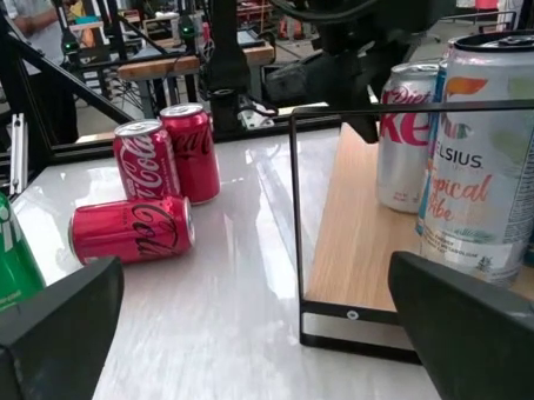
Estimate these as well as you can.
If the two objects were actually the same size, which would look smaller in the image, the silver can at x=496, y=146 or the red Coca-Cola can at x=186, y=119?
the red Coca-Cola can

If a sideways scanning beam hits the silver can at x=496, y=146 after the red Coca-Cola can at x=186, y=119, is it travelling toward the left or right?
right

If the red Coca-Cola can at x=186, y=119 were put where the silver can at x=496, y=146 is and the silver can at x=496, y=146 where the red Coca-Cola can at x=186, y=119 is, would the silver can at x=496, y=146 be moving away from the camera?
yes

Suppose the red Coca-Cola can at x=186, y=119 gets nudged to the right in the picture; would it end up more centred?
yes

